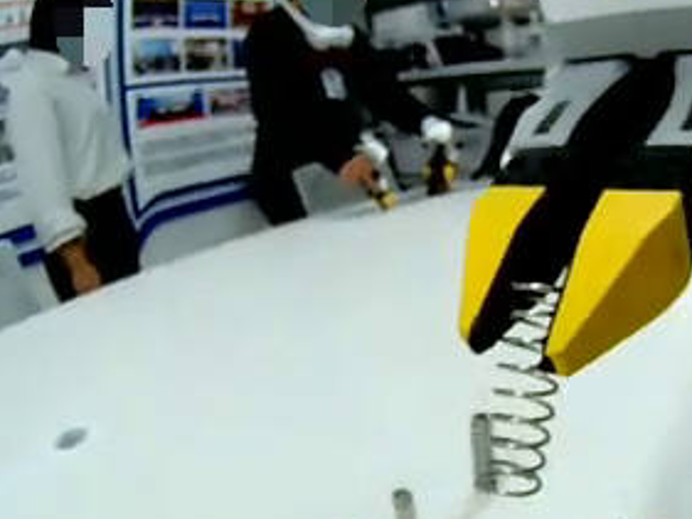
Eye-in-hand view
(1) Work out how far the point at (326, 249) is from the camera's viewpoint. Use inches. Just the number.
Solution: 41.8
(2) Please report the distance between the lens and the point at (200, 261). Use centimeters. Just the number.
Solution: 113.4
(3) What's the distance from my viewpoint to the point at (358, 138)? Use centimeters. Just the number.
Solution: 156.6
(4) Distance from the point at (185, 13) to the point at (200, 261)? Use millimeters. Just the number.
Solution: 1741
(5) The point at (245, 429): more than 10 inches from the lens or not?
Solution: Yes
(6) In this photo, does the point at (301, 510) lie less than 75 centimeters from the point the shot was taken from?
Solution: Yes
